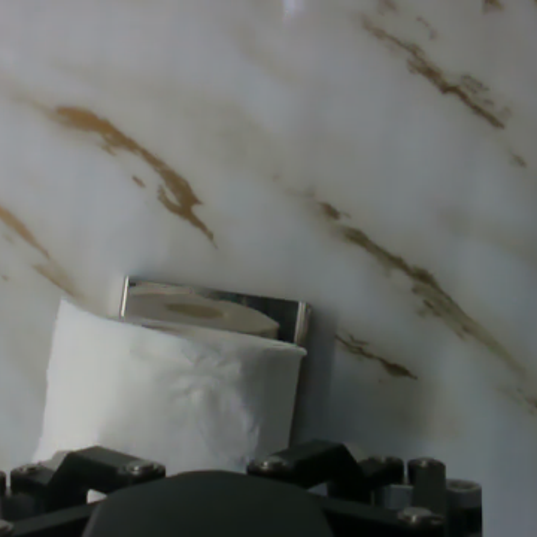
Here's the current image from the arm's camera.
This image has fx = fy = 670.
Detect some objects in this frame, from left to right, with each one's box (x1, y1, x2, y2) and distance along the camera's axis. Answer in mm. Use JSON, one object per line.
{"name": "white toilet paper roll", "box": [36, 301, 306, 474], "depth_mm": 245}
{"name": "metal toilet paper holder", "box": [119, 276, 310, 346], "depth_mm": 350}
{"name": "white toilet paper roll", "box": [125, 289, 279, 339], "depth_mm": 357}

